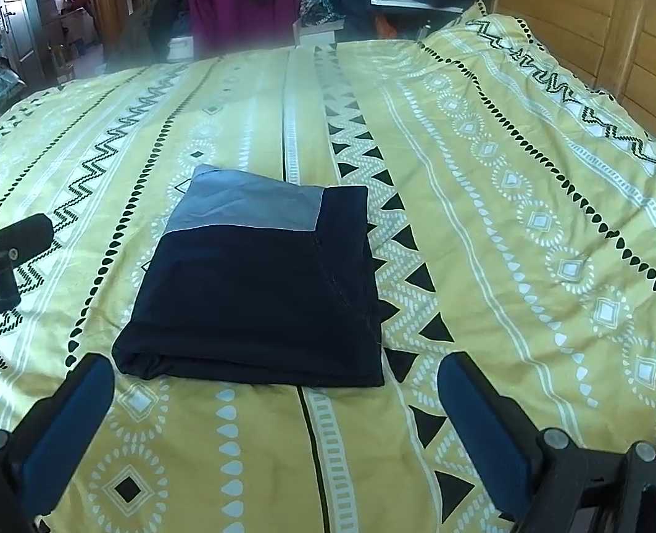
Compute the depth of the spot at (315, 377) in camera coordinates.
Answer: 34.4 centimetres.
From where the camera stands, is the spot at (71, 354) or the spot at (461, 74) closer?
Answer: The spot at (71, 354) is closer to the camera.
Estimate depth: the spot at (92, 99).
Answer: Depth: 94.3 centimetres.
